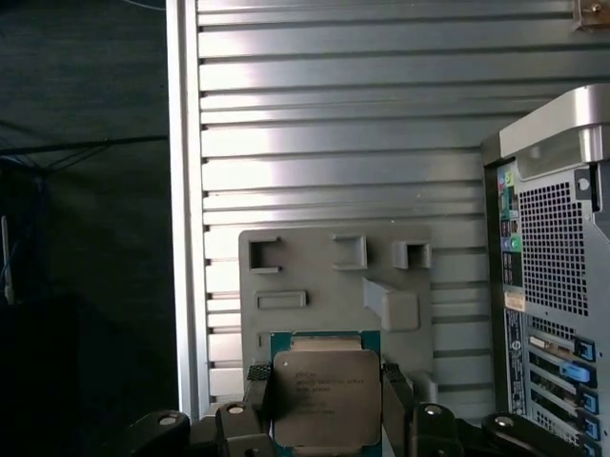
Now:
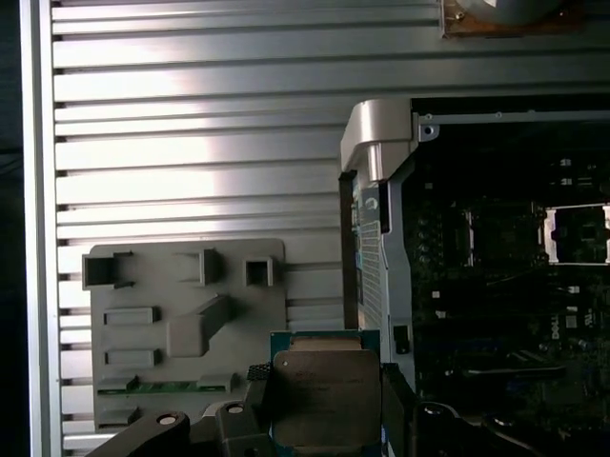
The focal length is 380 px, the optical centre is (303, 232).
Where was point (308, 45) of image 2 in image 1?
[446, 38]
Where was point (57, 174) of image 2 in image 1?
[202, 161]
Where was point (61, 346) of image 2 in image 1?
[208, 329]
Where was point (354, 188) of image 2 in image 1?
[500, 175]
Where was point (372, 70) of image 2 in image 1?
[508, 63]
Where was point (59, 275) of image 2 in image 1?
[205, 260]
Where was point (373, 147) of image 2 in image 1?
[587, 130]
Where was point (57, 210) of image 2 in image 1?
[203, 197]
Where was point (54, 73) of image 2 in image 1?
[199, 63]
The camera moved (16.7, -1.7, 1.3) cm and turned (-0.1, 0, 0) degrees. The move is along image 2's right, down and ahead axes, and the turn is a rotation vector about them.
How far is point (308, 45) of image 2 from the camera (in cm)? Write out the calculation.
Same point in image 1: (446, 38)
Lens distortion: small
Without the rotation = (446, 38) rotated by (0.1, 0, 0) degrees = (446, 37)
Disparity in x = 446 − 308 = 138 px
Pixels from centre = 446 − 303 = 143 px
Depth = (focal length × move right − pixels from centre × move ahead) ÷ disparity = (380 × 16.7 − 143 × 1.3) ÷ 138 = (6346 − 185.9) ÷ 138 = 6160.1 ÷ 138 = 44.6 cm
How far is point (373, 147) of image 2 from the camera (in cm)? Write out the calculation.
Same point in image 1: (587, 130)
Lens distortion: small
Without the rotation = (587, 130) rotated by (0.1, 0, 0) degrees = (587, 129)
Disparity in x = 587 − 373 = 214 px
Pixels from centre = 587 − 303 = 284 px
Depth = (focal length × move right − pixels from centre × move ahead) ÷ disparity = (380 × 16.7 − 284 × 1.3) ÷ 214 = (6346 − 369.2) ÷ 214 = 5976.8 ÷ 214 = 27.9 cm
